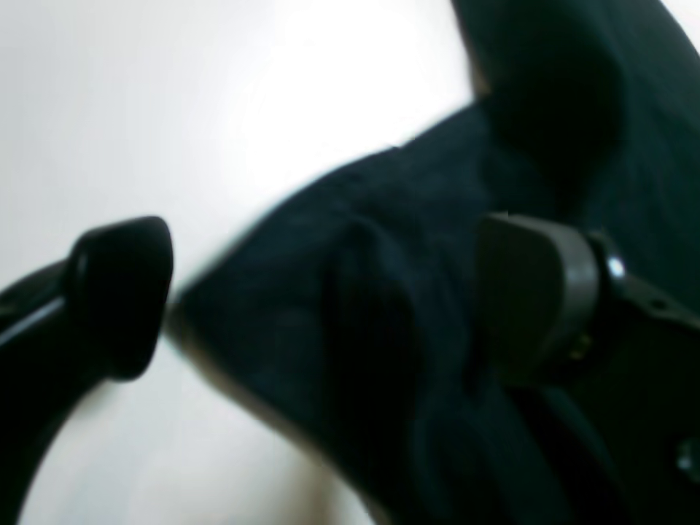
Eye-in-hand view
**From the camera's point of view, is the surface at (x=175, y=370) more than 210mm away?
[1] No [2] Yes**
1

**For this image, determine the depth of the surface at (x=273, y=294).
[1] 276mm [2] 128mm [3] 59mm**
2

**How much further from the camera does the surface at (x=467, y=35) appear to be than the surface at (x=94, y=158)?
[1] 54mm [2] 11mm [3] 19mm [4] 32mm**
1

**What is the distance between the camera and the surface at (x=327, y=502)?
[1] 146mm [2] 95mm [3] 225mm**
1

